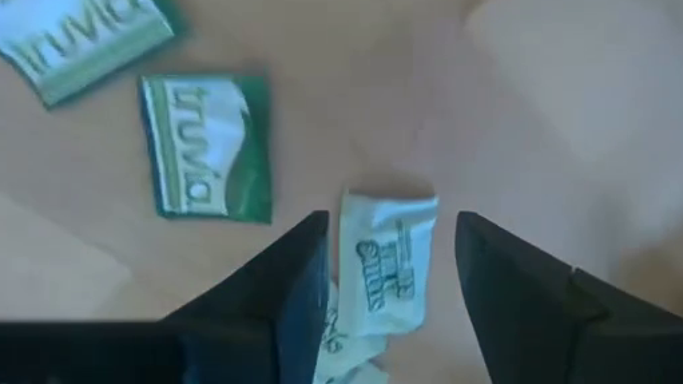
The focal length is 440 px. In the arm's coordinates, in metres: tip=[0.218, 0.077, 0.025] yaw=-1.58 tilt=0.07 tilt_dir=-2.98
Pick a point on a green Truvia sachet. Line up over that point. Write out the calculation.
Green Truvia sachet: pixel (64, 3)
Spot straight below the gripper: (376, 161)
Offset right in the image ≈ -0.086 m
Offset up in the image ≈ 0.050 m
Image right, in the arm's axes = (cos(yaw), sin(yaw)) = (cos(-1.58), sin(-1.58)) = (-0.009, -1.000)
Image up, in the arm's axes = (-sin(yaw), cos(yaw)) = (1.000, -0.009)
Move = offset right · image right + offset up · image up = -0.086 · (-0.009, -1.000) + 0.050 · (1.000, -0.009) = (0.051, 0.086) m
Target = tip + move = (0.218, 0.077) + (0.051, 0.086) = (0.269, 0.163) m
Distance to move = √(0.051² + 0.086²) = 0.100 m
Lined up to begin with (within 0.02 m)? 0.100 ≥ 0.02, so no
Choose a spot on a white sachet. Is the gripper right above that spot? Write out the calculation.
White sachet: pixel (385, 225)
Spot straight below the gripper: (376, 161)
Offset right in the image ≈ 0.004 m
Offset up in the image ≈ -0.025 m
Image right, in the arm's axes = (cos(yaw), sin(yaw)) = (cos(-1.58), sin(-1.58)) = (-0.009, -1.000)
Image up, in the arm's axes = (-sin(yaw), cos(yaw)) = (1.000, -0.009)
Move = offset right · image right + offset up · image up = 0.004 · (-0.009, -1.000) + (-0.025) · (1.000, -0.009) = (-0.025, -0.004) m
Target = tip + move = (0.218, 0.077) + (-0.025, -0.004) = (0.193, 0.073) m
Distance to move = √((-0.025)² + (-0.004)²) = 0.025 m
Lined up (within 0.02 m)? 0.025 ≥ 0.02, so no
